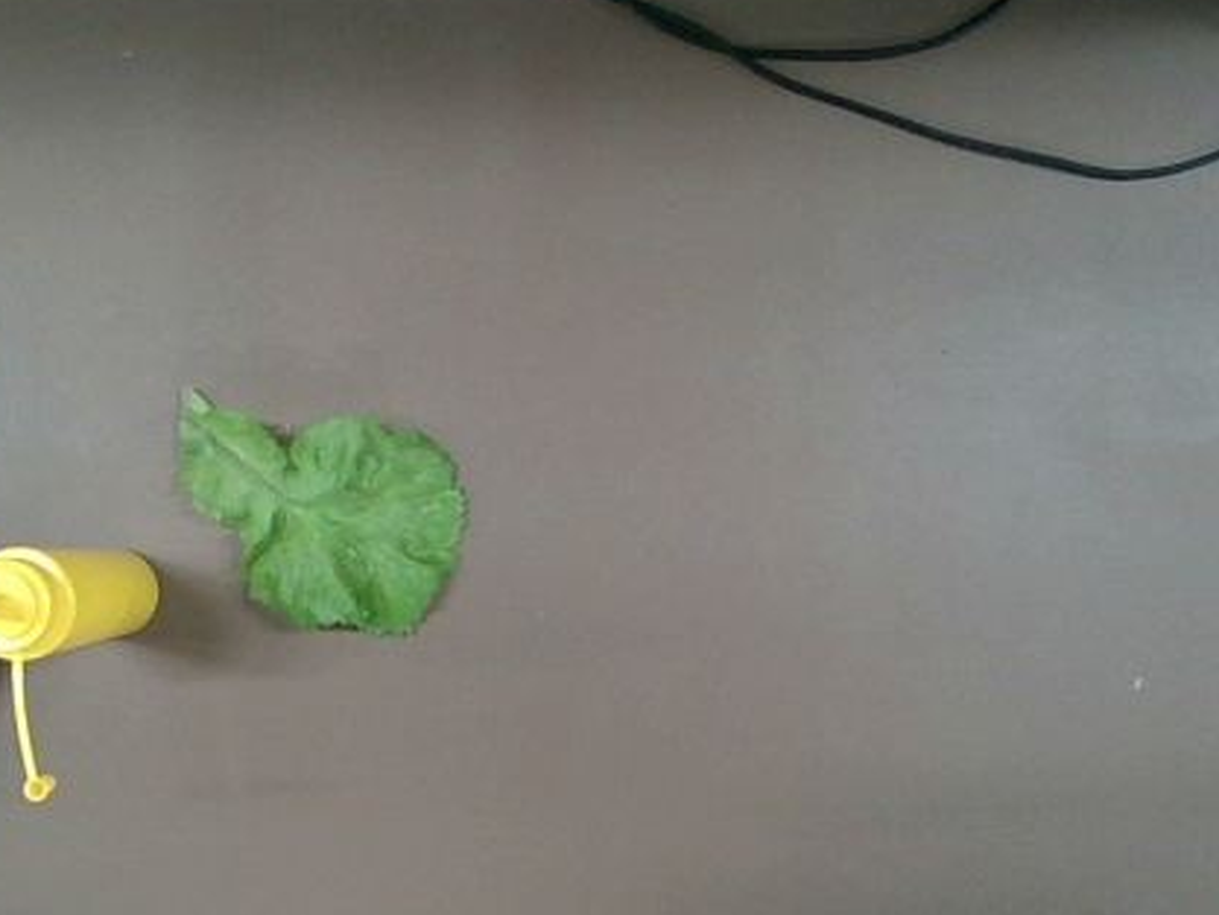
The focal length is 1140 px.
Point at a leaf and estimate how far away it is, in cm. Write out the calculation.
Pixel: (346, 518)
Edge pixels: (192, 499), (458, 542)
Size in the image = sqrt((458 - 192)^2 + (542 - 499)^2) = 269 px
Actual size ≈ 14.3 cm
Distance from the camera = focal length * actual size / size in the image = 1140 * 14.3 / 269 = 60.6 cm
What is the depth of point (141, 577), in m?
0.585
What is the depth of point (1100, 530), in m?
0.608
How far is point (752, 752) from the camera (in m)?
0.612
